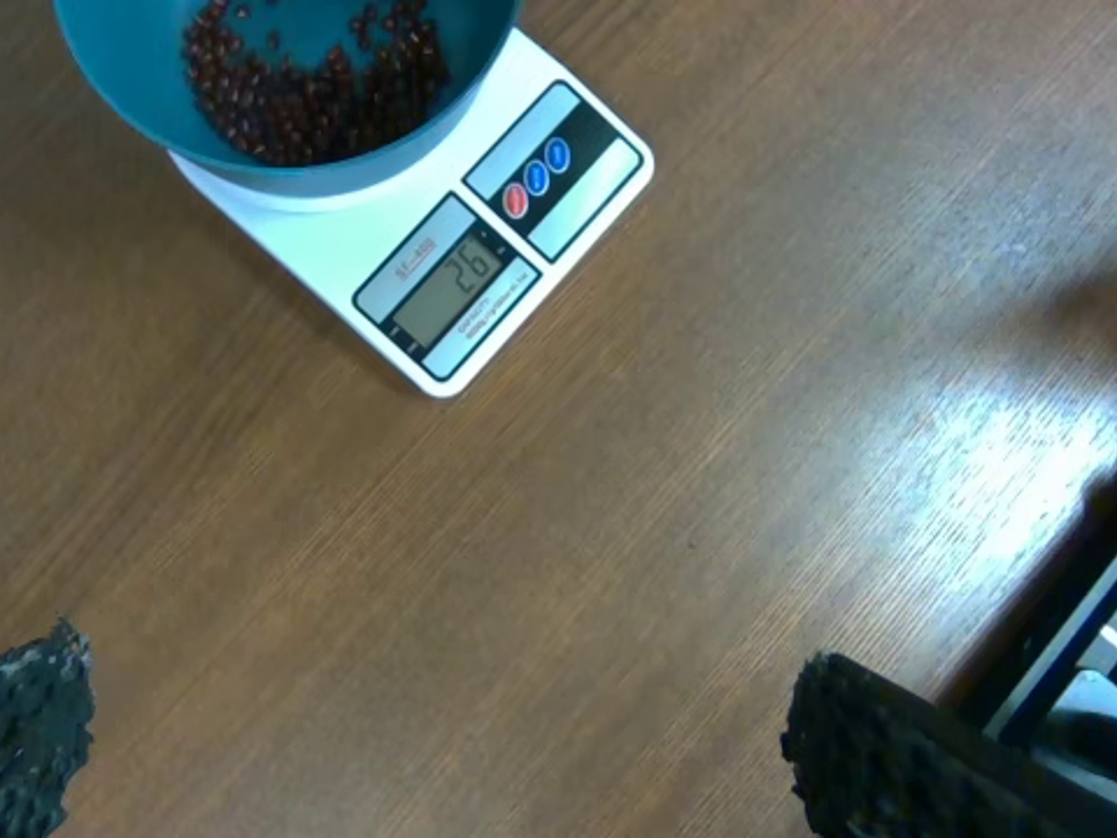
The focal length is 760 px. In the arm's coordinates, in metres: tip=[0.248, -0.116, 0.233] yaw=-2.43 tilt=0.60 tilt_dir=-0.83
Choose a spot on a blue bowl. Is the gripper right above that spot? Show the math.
Blue bowl: at (122, 33)
Spot straight below the gripper: (458, 576)
Error right in the picture ≈ -0.132 m
Error up in the picture ≈ 0.207 m
Picture right, in the arm's axes = (cos(yaw), sin(yaw)) = (cos(-2.43), sin(-2.43)) = (-0.757, -0.653)
Picture up, in the arm's axes = (-sin(yaw), cos(yaw)) = (0.653, -0.757)
Move = error right × picture right + error up × picture up = -0.132 × (-0.757, -0.653) + 0.207 × (0.653, -0.757) = (0.235, -0.071) m
Goal = tip + move = (0.248, -0.116) + (0.235, -0.071) = (0.483, -0.187) m
Distance to move = √(0.235² + (-0.071)²) = 0.245 m
Lined up (within 0.02 m)? 0.245 ≥ 0.02, so no
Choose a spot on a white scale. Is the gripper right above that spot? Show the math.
White scale: at (434, 254)
Spot straight below the gripper: (458, 576)
Error right in the picture ≈ -0.012 m
Error up in the picture ≈ 0.140 m
Picture right, in the arm's axes = (cos(yaw), sin(yaw)) = (cos(-2.43), sin(-2.43)) = (-0.757, -0.653)
Picture up, in the arm's axes = (-sin(yaw), cos(yaw)) = (0.653, -0.757)
Move = error right × picture right + error up × picture up = -0.012 × (-0.757, -0.653) + 0.140 × (0.653, -0.757) = (0.101, -0.098) m
Goal = tip + move = (0.248, -0.116) + (0.101, -0.098) = (0.349, -0.214) m
Distance to move = √(0.101² + (-0.098)²) = 0.141 m
Lined up (within 0.02 m)? 0.141 ≥ 0.02, so no
